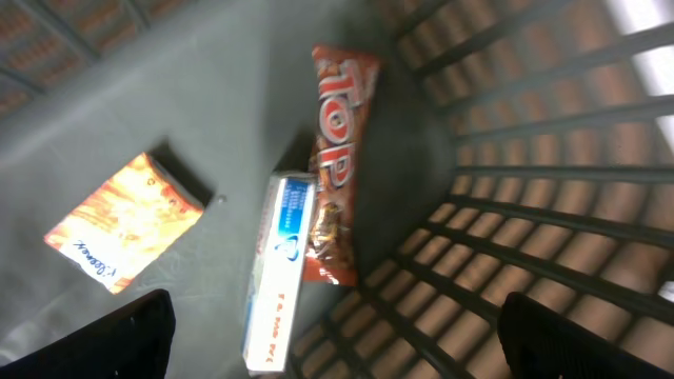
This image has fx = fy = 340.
Looking down the gripper's axis, the fingertips are behind the packet located at (348, 68) by 20 centimeters.
To point right at the packet located at (348, 68), I need to shift 1 centimeter to the right and 4 centimeters up.
